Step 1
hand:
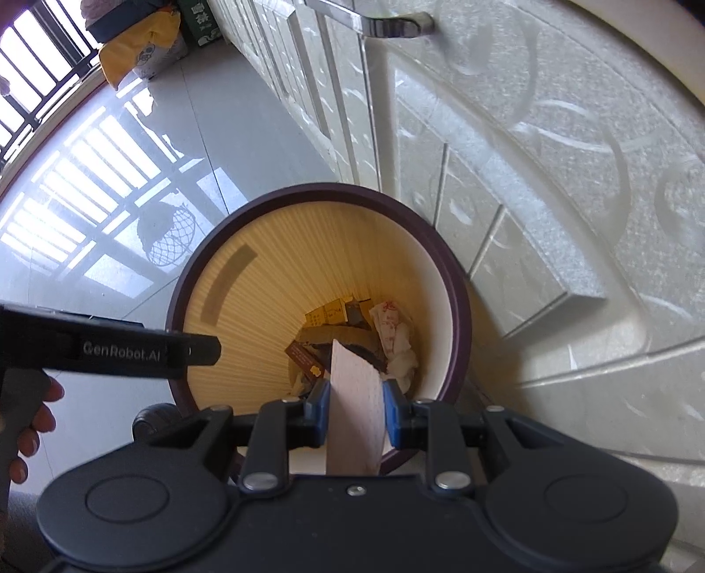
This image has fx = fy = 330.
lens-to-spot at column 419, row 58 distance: 12.4 centimetres
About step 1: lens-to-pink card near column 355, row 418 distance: 11.6 centimetres
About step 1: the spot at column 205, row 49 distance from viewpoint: 88.5 centimetres
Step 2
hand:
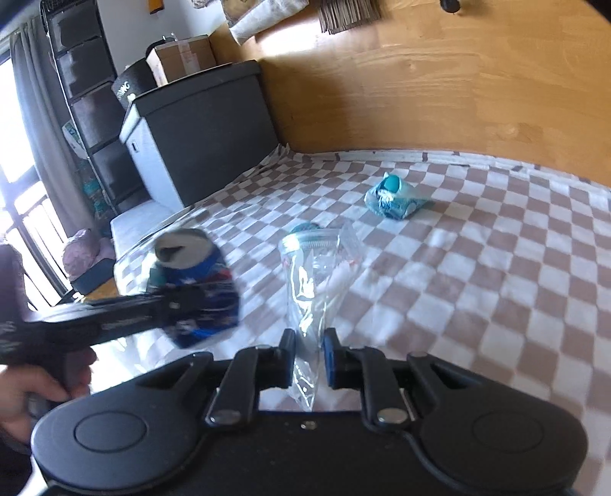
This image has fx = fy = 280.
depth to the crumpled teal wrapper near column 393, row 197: 36.3 centimetres
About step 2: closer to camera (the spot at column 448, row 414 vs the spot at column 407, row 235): the spot at column 448, row 414
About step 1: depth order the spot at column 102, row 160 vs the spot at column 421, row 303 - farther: the spot at column 102, row 160
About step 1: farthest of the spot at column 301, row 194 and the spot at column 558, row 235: the spot at column 301, row 194
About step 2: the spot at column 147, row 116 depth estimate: 54.1 centimetres
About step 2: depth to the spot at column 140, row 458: 3.7 centimetres
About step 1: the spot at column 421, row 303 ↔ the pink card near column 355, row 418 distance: 22.2 centimetres
